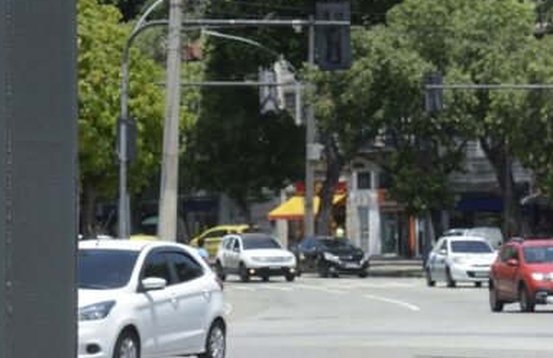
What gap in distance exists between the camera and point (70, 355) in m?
6.08

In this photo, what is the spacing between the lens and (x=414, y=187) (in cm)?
7393

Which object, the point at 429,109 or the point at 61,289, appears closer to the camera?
the point at 61,289

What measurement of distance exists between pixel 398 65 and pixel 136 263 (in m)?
49.0

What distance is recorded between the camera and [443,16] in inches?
2866

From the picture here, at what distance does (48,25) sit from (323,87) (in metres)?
67.8

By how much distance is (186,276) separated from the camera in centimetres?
2401

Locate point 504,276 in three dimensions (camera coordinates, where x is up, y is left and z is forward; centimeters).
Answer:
(-216, -507, 4195)

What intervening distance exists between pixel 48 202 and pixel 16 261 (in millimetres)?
212

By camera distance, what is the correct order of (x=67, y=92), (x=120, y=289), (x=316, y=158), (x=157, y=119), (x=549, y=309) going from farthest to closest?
(x=316, y=158)
(x=157, y=119)
(x=549, y=309)
(x=120, y=289)
(x=67, y=92)

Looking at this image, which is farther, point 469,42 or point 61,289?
point 469,42

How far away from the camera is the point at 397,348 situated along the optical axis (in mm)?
28124

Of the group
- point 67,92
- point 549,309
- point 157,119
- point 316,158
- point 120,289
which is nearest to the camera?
point 67,92

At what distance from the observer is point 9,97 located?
19.8ft

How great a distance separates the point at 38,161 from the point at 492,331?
27691 millimetres

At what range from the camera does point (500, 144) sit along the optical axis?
75.7 metres

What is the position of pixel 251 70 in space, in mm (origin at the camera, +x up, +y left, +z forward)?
(4551, 1060, 79456)

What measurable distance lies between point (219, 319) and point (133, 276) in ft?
6.66

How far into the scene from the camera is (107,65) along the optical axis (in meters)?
50.9

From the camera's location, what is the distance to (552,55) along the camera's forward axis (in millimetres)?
72850

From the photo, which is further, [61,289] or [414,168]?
[414,168]

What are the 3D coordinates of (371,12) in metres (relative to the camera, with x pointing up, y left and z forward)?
(6.71, -3.82, 76.31)

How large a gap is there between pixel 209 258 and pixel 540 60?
644 inches
